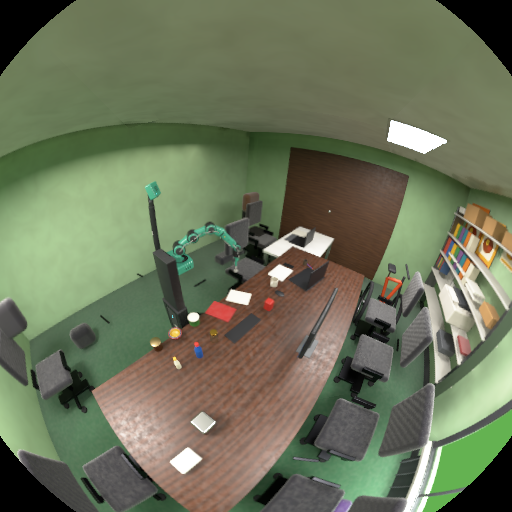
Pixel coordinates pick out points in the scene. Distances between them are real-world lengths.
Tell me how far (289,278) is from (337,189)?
2.385m

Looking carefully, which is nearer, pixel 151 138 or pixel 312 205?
pixel 151 138

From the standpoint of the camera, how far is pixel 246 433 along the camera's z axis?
0.850m

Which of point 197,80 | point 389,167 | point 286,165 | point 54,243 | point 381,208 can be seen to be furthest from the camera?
point 286,165

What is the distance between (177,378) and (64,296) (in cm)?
267.8

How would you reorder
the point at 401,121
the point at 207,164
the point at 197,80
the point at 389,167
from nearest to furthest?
1. the point at 197,80
2. the point at 401,121
3. the point at 389,167
4. the point at 207,164

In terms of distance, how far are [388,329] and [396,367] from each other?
29.65 inches

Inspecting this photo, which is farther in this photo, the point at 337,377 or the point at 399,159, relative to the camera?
the point at 399,159

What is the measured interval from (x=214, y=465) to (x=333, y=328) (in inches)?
63.17

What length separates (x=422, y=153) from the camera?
1.583m

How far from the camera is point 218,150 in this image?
362.4 centimetres

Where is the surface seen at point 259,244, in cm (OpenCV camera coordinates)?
(6.7, -22.0, 360.0)

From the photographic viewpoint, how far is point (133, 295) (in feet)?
9.127

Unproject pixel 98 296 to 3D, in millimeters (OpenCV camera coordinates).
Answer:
(-2832, 728, 2506)

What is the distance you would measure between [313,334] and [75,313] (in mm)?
3699

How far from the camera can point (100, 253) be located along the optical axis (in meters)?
2.371

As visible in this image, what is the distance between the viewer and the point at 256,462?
26.13 inches

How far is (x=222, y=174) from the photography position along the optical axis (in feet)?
13.230

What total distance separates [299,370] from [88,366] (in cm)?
264.7

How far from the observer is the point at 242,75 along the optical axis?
0.830 metres

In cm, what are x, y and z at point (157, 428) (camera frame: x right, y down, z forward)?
(-66.4, 116.2, 76.2)

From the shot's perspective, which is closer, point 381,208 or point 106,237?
point 106,237

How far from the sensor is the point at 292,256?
2.867m
